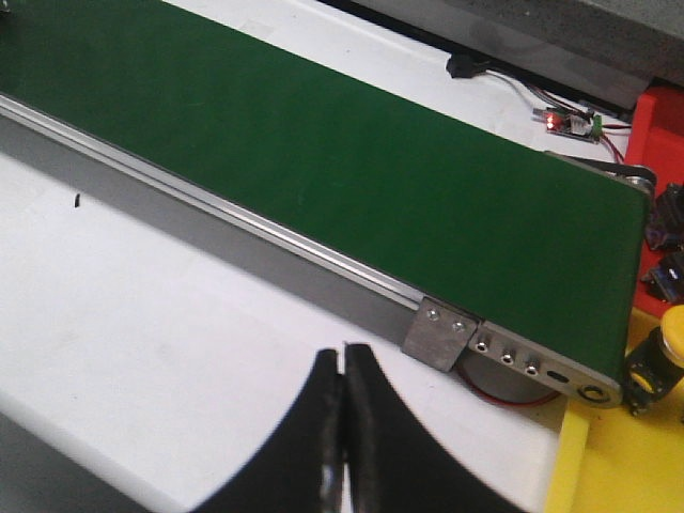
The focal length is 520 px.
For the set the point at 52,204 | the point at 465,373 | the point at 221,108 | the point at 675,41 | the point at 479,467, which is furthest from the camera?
the point at 675,41

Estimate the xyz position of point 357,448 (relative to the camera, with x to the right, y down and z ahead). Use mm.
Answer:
(3, 32, 82)

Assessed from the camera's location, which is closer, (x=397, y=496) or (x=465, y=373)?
(x=397, y=496)

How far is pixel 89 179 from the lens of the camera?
40.2 centimetres

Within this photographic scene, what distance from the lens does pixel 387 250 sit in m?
0.308

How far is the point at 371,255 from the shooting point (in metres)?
0.305

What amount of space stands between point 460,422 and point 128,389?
0.201 metres

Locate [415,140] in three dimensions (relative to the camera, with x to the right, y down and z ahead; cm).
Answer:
(5.3, -7.2, 36.4)

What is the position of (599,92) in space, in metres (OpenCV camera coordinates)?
(0.251, -0.146, 0.513)

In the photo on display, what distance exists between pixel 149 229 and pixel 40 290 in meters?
0.079

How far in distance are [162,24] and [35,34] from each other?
0.090 metres

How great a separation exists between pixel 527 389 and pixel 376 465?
0.297 metres

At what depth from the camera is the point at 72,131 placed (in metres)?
0.339

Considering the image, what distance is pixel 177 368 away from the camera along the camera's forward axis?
325 millimetres

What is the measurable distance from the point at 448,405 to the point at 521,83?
1.134 feet

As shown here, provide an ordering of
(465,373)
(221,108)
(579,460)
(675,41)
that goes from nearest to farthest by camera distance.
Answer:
(579,460)
(465,373)
(221,108)
(675,41)

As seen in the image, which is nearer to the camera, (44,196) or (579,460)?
(579,460)

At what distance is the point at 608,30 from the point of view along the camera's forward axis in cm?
45.3

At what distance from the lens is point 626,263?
1.056 ft

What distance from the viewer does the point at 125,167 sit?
338 mm

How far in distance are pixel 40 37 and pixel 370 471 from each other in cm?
42.5

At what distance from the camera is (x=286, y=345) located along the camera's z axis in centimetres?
34.2
